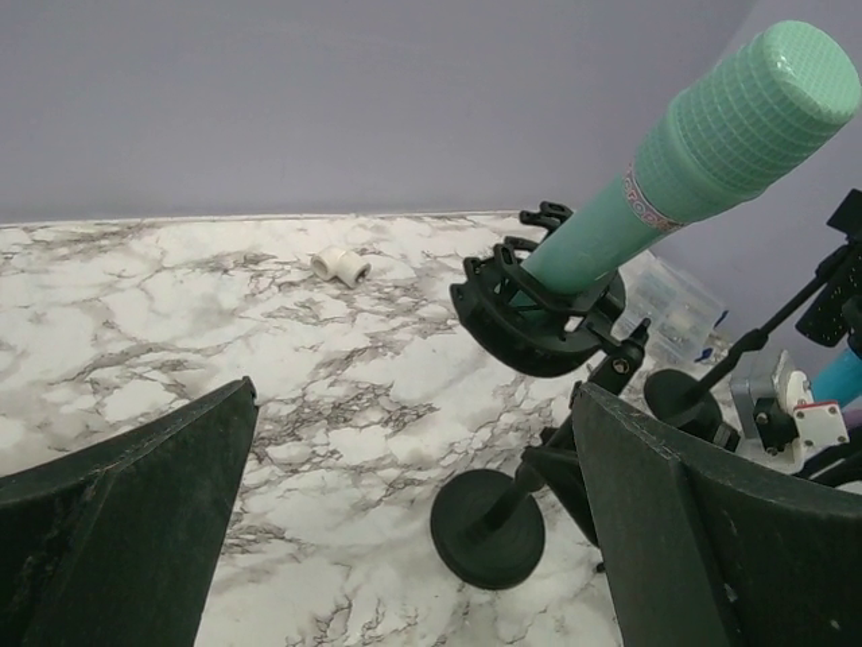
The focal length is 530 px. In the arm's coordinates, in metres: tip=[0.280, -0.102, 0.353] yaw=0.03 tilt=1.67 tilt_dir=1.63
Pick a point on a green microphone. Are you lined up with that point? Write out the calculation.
Green microphone: pixel (776, 100)
Going straight down, the gripper lands: below the picture
Error right in the picture ~ 0.106 m
Error up in the picture ~ 0.091 m
Picture right, in the arm's axes = (cos(yaw), sin(yaw)) = (cos(0.03), sin(0.03)) = (1.000, 0.030)
Picture up, in the arm's axes = (-sin(yaw), cos(yaw)) = (-0.030, 1.000)
Move = error right * picture right + error up * picture up = 0.106 * (1.000, 0.030) + 0.091 * (-0.030, 1.000) = (0.103, 0.094) m
Target = tip + move = (0.280, -0.102) + (0.103, 0.094) = (0.383, -0.008) m
Length of the move = sqrt(0.103**2 + 0.094**2) = 0.139 m
Lined up (within 0.02 m)? 0.139 >= 0.02, so no
